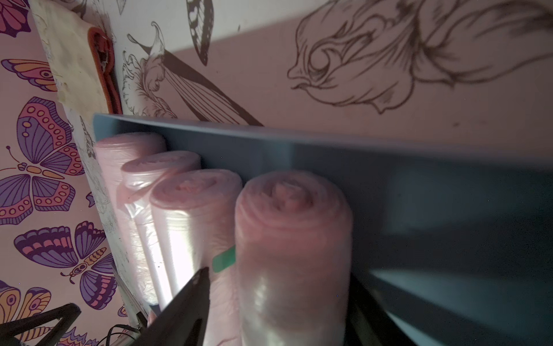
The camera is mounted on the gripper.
In the plane at right angles to the fingers, the tool must move to align with the storage box at pixel 269,150 by 0.2 centimeters to the left and 5.1 centimeters up.
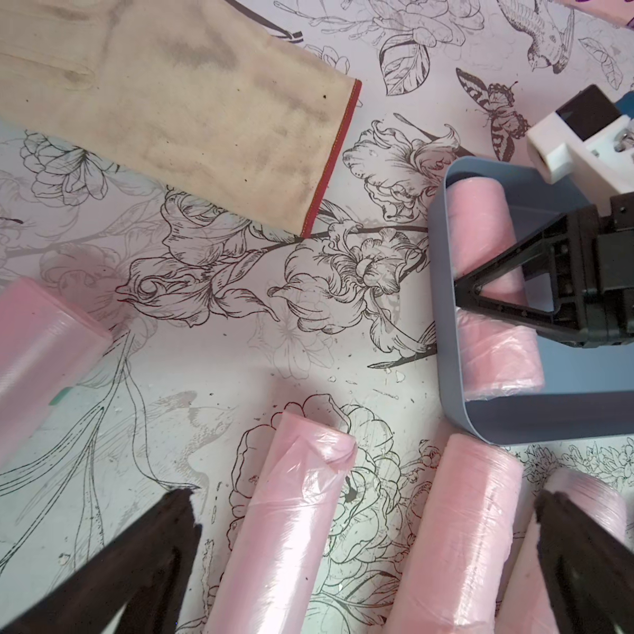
In the plane at right angles to the fingers, the tool must move to align with the worn beige glove at pixel 142,99 by 13.7 centimeters to the left and 9.8 centimeters up.
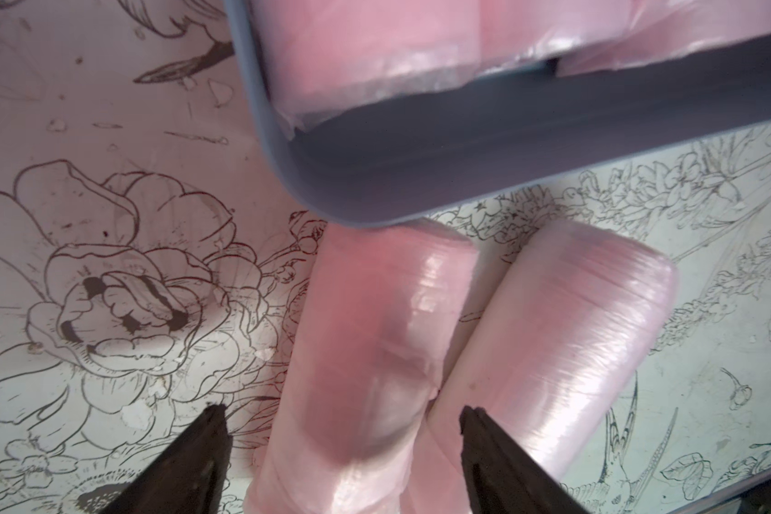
In the plane at right angles to the fingers, the tool must move to align with the loose roll at pixel 364,342 by 0.5 centimeters to the right and 3.0 centimeters up.
